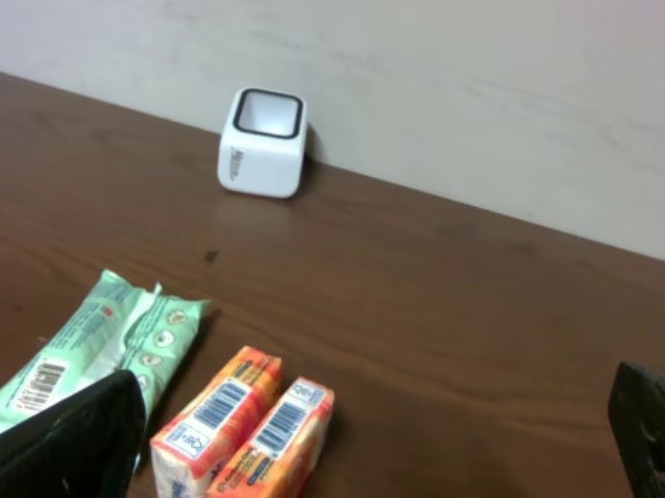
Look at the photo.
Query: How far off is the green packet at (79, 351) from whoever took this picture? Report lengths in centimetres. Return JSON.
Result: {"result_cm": 25.6}
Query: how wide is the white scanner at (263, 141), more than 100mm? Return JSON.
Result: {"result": false}
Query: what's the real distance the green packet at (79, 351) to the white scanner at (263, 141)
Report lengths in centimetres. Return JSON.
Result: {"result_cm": 29.1}
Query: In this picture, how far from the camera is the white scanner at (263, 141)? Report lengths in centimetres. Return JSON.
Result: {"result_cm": 48.9}
